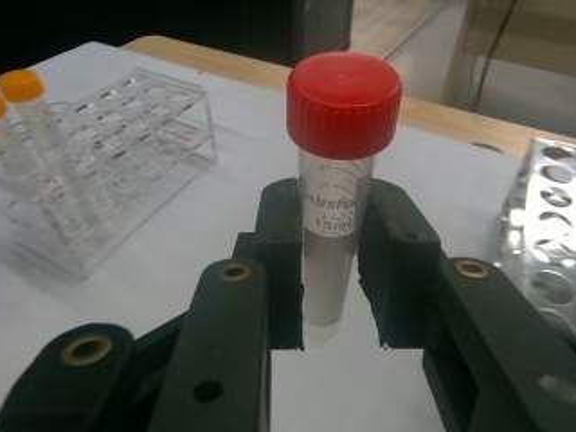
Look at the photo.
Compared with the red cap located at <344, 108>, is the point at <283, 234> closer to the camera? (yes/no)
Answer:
No
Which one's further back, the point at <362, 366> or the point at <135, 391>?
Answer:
The point at <362, 366>
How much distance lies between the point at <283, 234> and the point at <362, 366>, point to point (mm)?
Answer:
177 mm
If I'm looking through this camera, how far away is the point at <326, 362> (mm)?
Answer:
229 mm
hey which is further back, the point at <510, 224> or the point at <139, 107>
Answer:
The point at <139, 107>
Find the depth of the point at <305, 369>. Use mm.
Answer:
227 mm
